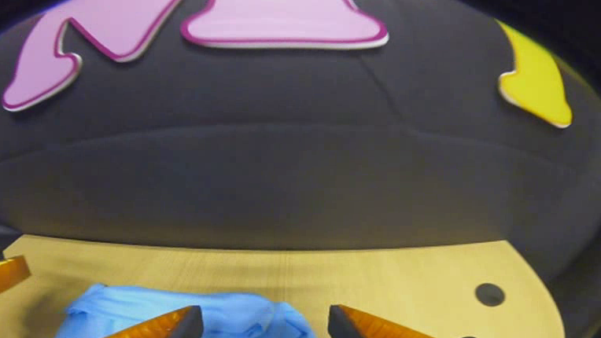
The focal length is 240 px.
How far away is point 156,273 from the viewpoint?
0.282m

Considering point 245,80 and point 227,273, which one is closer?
point 245,80

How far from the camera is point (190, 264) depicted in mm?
311

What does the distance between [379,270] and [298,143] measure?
0.236 m

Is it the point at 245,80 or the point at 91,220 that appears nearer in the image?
the point at 245,80

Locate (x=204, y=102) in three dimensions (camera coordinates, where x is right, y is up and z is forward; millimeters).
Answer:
(-80, 71, 190)

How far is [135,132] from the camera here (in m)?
0.196

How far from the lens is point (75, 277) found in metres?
0.230

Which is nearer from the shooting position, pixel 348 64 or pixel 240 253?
pixel 348 64

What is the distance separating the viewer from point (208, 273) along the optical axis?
0.965ft

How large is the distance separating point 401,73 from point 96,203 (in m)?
0.422

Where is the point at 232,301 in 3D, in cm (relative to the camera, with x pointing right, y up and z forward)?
(-8.0, -17.9, 23.8)

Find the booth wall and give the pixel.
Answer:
[261, 183]

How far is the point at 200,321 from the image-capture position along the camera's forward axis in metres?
0.113

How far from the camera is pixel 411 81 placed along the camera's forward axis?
0.595ft

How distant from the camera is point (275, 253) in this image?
34.2cm

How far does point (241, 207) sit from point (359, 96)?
194 millimetres

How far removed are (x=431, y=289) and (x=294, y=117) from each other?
0.308 metres
